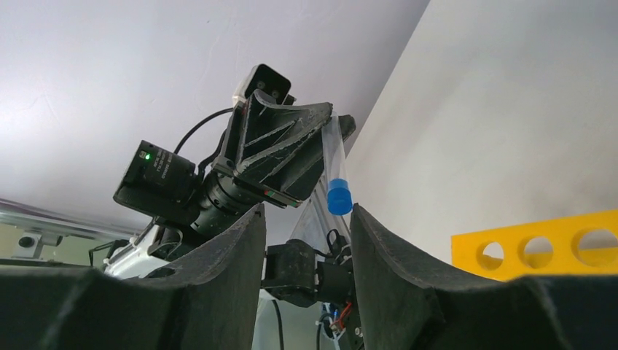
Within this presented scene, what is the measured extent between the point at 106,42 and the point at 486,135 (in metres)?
0.63

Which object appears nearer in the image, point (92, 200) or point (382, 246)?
point (382, 246)

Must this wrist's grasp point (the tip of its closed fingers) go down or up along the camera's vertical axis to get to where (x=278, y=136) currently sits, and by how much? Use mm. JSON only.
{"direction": "up", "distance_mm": 45}

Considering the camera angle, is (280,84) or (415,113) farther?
(415,113)

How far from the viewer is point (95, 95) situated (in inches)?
23.48

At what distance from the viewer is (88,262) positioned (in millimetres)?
718

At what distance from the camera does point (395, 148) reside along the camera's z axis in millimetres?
532

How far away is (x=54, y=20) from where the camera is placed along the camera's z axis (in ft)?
1.73

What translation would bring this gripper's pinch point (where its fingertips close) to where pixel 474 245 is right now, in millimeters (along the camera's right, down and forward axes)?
(126, 37, 89)

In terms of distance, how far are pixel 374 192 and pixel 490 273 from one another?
331mm

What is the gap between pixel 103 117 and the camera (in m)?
0.62

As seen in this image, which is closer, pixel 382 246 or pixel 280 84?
pixel 382 246

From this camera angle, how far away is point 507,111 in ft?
1.15

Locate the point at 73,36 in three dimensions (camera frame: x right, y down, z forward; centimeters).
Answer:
(-41.5, -24.3, 54.2)

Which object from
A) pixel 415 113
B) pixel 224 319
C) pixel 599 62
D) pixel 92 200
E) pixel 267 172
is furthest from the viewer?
pixel 92 200

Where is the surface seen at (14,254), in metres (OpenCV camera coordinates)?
(-0.613, 0.162, 0.641)

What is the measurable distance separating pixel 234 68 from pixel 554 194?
1.828 ft

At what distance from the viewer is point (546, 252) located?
0.872ft

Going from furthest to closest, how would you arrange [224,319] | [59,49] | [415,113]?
1. [59,49]
2. [415,113]
3. [224,319]

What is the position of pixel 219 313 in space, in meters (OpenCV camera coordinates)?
(-0.021, 0.031, 0.070)

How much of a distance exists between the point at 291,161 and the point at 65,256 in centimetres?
74.3

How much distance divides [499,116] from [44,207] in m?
0.88

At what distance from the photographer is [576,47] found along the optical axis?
0.986 feet

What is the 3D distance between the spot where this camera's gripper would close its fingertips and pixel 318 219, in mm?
575

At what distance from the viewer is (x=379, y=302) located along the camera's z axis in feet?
0.28

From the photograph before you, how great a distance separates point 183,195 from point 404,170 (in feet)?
1.08

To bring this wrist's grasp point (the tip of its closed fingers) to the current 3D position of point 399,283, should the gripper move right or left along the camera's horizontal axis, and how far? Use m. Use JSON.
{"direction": "right", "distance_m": 0.021}
